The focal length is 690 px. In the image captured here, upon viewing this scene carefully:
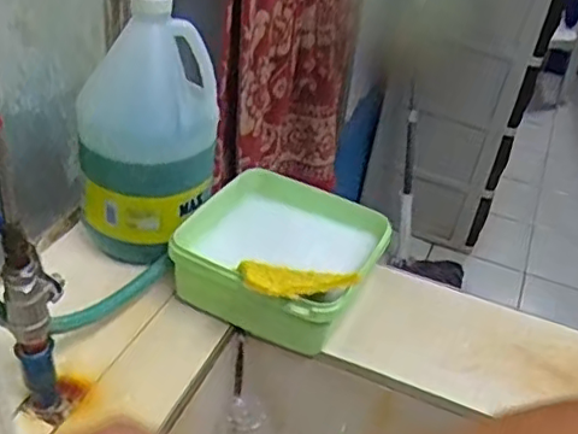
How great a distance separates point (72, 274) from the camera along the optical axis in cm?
78.2

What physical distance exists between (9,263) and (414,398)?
1.369 ft

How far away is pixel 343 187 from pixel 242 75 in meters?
1.379

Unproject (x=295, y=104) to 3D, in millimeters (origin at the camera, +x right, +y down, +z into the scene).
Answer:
(14, -248, 1527)

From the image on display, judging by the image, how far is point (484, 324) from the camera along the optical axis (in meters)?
0.799

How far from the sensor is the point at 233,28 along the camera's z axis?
1090 millimetres

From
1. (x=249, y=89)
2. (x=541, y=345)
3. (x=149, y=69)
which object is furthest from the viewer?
(x=249, y=89)

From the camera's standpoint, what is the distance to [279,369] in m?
0.760

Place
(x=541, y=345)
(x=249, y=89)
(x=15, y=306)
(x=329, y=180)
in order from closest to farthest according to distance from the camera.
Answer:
(x=15, y=306) < (x=541, y=345) < (x=249, y=89) < (x=329, y=180)

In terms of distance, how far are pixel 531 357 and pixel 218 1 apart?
0.652 metres

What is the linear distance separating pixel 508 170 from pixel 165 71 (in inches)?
92.32

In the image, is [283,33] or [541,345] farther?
[283,33]

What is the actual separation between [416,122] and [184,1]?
5.559 ft

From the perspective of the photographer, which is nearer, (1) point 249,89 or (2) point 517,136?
(1) point 249,89

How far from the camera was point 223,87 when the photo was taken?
44.40 inches

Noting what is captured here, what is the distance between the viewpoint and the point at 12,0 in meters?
0.666

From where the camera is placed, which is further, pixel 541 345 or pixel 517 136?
pixel 517 136

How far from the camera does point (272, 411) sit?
31.54 inches

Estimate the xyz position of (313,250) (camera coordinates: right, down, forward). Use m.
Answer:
(0.030, 0.040, 0.842)

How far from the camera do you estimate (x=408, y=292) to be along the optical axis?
818 mm

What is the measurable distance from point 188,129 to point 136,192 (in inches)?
3.60

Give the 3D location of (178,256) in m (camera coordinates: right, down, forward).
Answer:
(-0.113, 0.040, 0.708)

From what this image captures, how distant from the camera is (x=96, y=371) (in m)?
0.675
